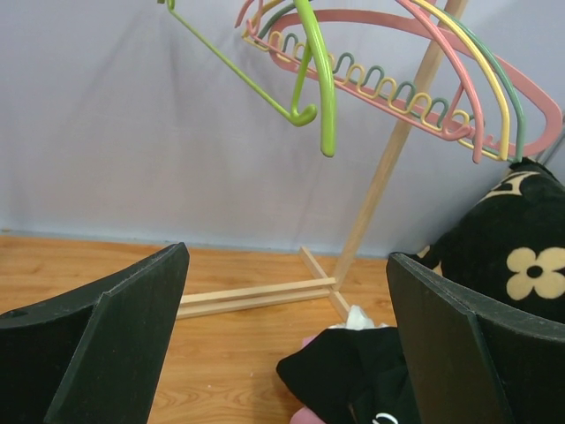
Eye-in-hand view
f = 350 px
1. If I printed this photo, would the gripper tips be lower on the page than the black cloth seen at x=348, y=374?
no
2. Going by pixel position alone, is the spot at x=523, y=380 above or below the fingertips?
below
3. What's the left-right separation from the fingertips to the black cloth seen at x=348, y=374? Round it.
right 0.07 meters
